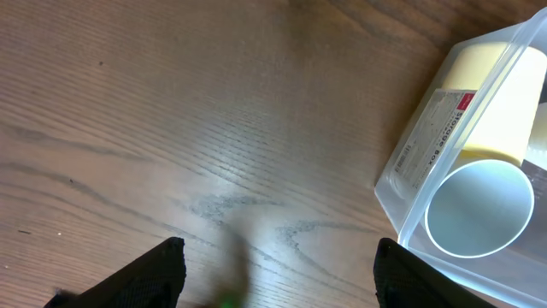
Question: From the wrist camera view, is the container at pixel 410,162 on the gripper's left side?
Answer: Nope

Question: How far is it, along the gripper's heading, from the fingertips to the container at pixel 410,162?
Answer: 140 millimetres

